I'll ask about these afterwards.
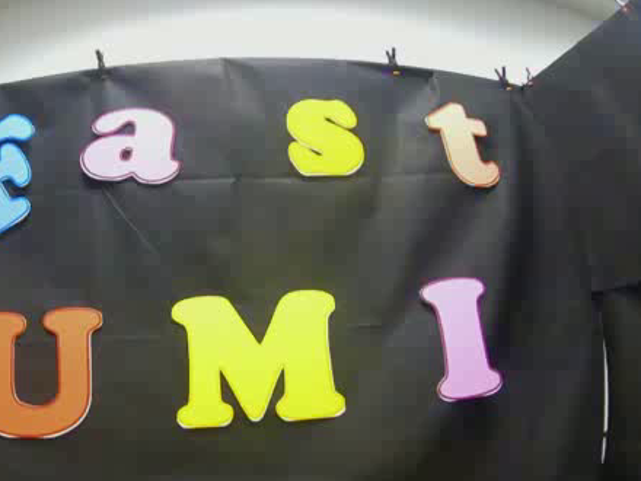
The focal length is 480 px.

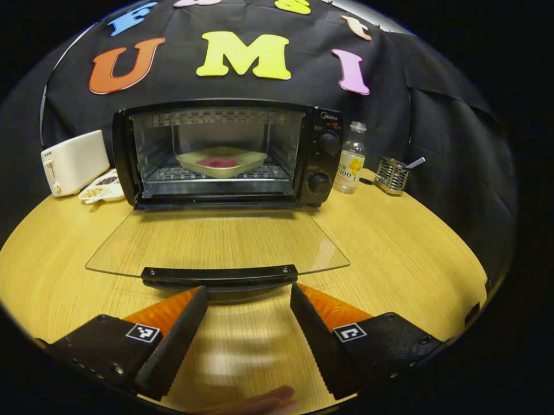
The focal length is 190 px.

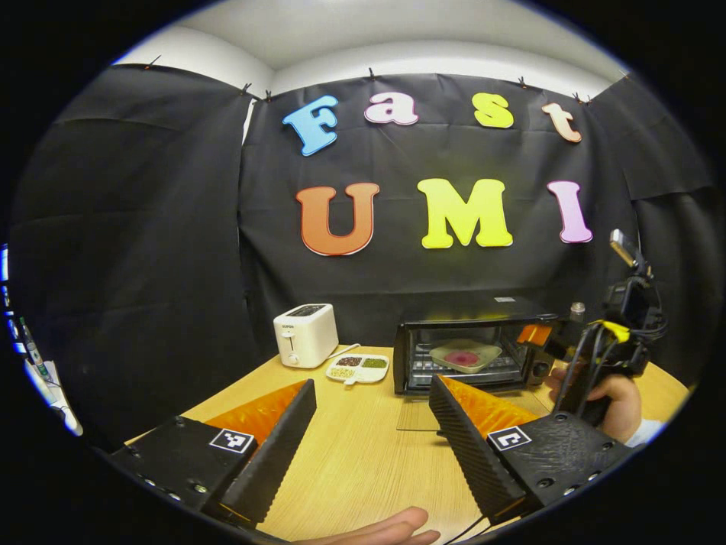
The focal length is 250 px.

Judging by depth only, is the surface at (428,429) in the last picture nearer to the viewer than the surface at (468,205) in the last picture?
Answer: yes
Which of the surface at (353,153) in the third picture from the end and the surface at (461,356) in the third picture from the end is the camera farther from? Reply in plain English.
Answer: That would be the surface at (353,153) in the third picture from the end.
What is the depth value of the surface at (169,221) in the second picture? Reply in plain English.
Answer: 24.6 cm, roughly.
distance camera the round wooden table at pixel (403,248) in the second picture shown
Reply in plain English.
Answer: Its depth is about 25.6 cm.
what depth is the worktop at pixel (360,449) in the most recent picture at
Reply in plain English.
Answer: Approximately 29.6 cm.
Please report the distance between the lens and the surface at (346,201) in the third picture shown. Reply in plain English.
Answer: Somewhere near 84.4 cm.
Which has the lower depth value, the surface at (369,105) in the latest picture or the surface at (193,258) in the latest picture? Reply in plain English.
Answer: Should be the surface at (193,258) in the latest picture.
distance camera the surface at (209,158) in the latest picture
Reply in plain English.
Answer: Its depth is about 68.2 cm.
